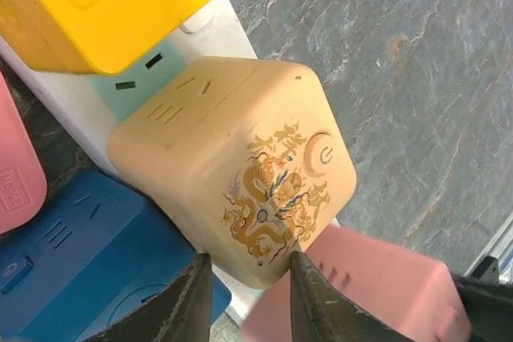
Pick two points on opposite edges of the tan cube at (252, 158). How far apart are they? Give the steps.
Physical size ≈ 7.2 cm
Edge pixels: (172, 82), (325, 227)
Size in pixels = √((325 − 172)² + (227 − 82)²) = 211 px
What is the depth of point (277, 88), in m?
0.123
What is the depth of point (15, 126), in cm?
14.7
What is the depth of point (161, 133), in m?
0.132
